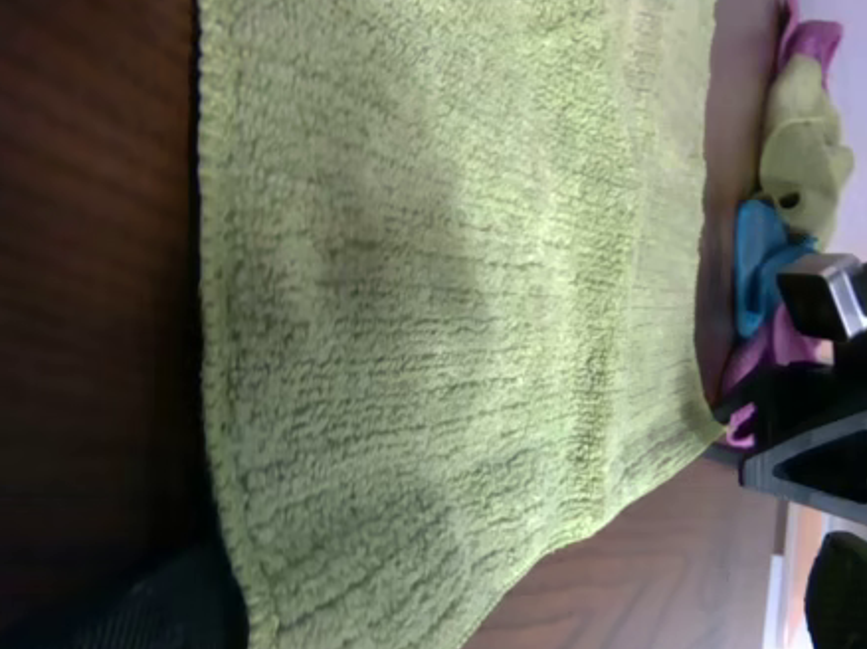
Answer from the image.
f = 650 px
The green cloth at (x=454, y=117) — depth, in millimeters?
About 139 millimetres.

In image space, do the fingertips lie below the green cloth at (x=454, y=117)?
Yes.

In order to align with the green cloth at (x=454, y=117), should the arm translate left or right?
Left.

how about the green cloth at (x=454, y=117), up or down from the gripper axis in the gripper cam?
Up.

